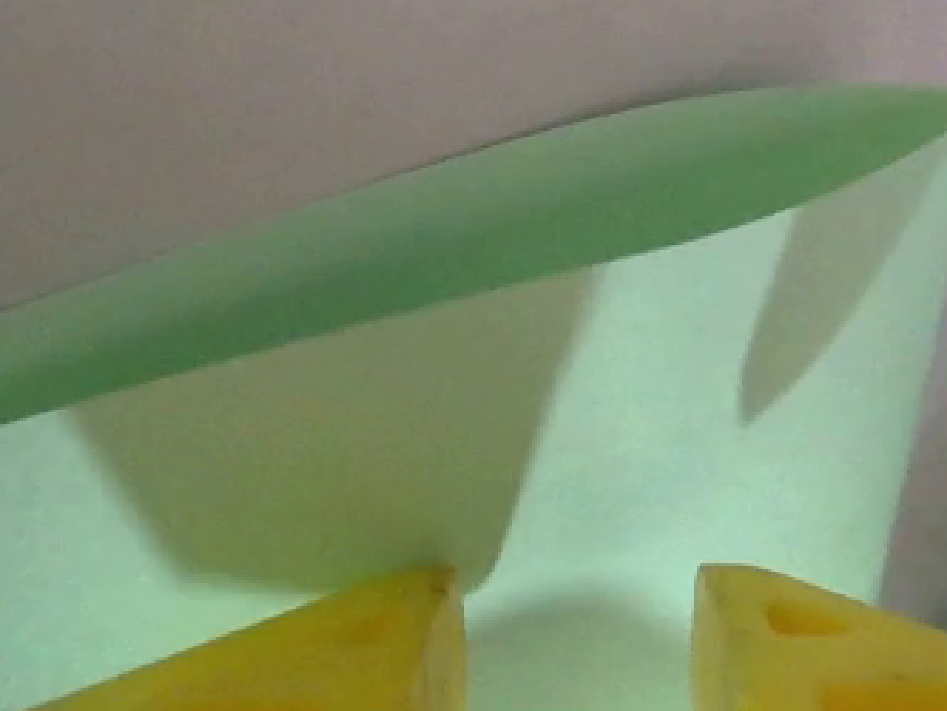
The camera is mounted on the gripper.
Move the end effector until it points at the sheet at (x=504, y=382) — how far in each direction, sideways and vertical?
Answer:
0.006 metres to the left and 0.019 metres up.
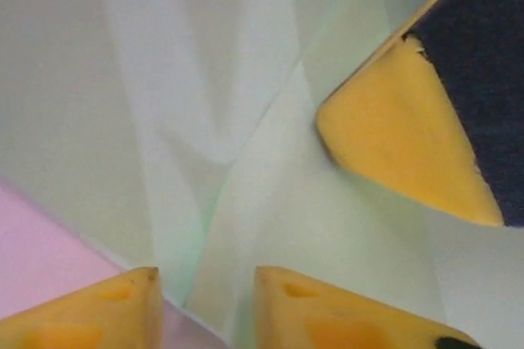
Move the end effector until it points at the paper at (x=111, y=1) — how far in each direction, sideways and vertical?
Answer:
0.021 metres to the left and 0.048 metres up.
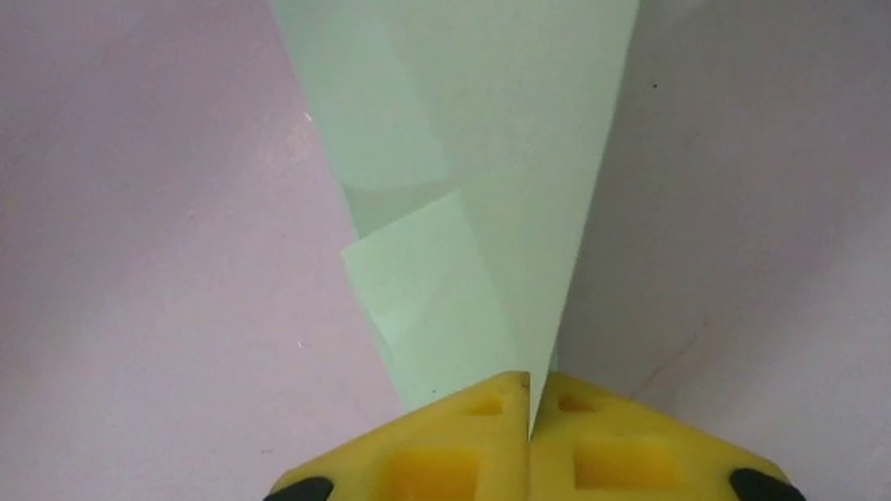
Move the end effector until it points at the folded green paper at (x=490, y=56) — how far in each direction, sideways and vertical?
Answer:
0.008 metres to the left and 0.040 metres up.
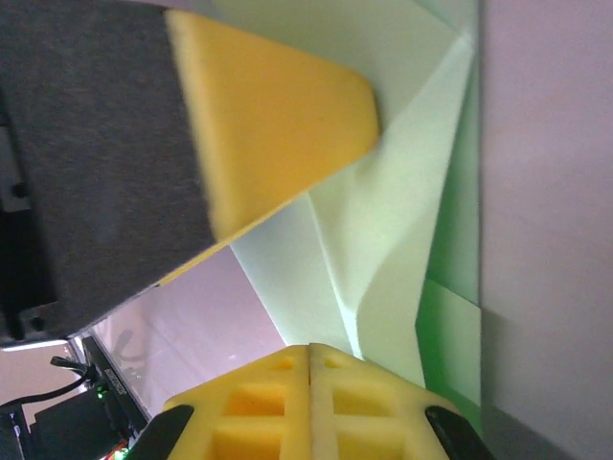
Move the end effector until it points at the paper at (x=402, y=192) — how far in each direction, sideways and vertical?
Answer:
0.019 metres to the right and 0.044 metres up.
